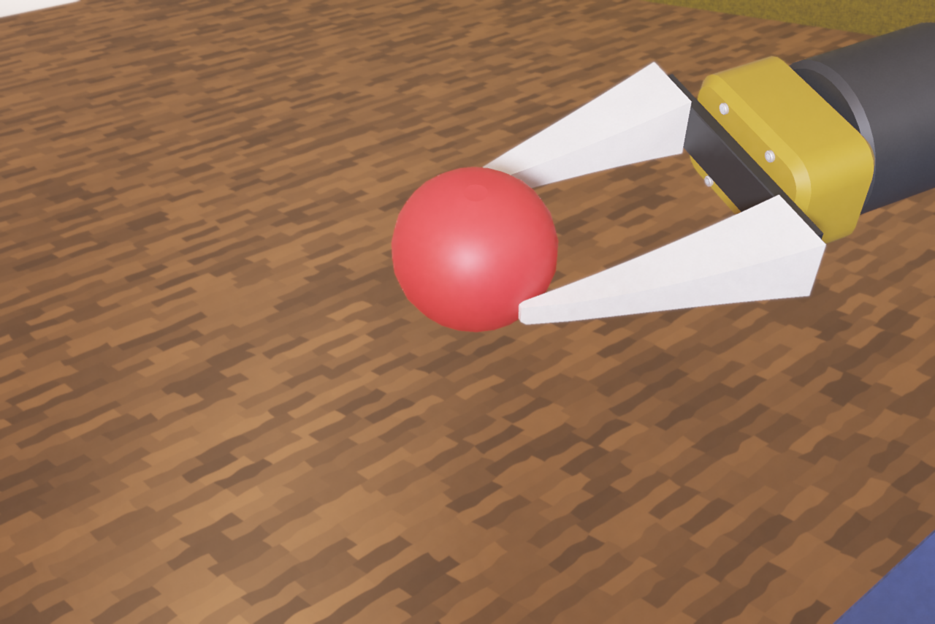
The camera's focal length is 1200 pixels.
Along the camera's optical axis, how much farther is the point at (x=600, y=51) than the point at (x=388, y=248)?
Measured from the camera, the point at (x=600, y=51) sits behind the point at (x=388, y=248) by 1.12 m.
Along the camera's optical axis, how much farther is the point at (x=726, y=609) than the point at (x=507, y=297)?
Measured from the camera, the point at (x=726, y=609) sits behind the point at (x=507, y=297) by 0.98 m.
Along the camera's optical axis, how much farther is the point at (x=19, y=206) than the point at (x=629, y=302)?
Measured from the camera, the point at (x=19, y=206) sits behind the point at (x=629, y=302) by 2.10 m.
Looking at this photo, what's the depth of the point at (x=882, y=25)?
The distance from the camera to the point at (x=882, y=25) is 3.51 m.
